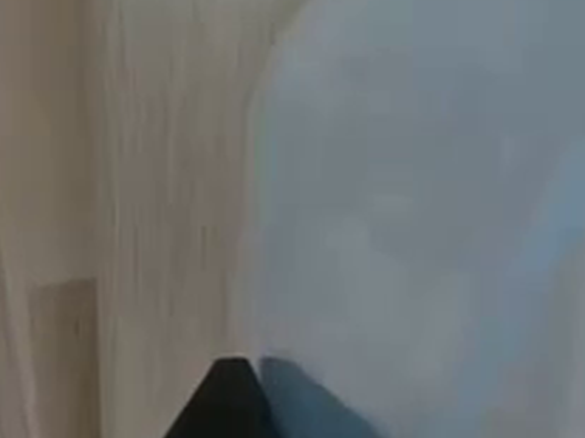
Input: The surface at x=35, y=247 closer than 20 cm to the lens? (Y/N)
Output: Y
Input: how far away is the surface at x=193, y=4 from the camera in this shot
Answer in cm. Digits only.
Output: 16.8
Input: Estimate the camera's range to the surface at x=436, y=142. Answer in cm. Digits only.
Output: 18.8
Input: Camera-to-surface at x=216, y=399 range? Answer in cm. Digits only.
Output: 9.2
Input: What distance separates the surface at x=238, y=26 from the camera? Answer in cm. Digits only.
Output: 17.2
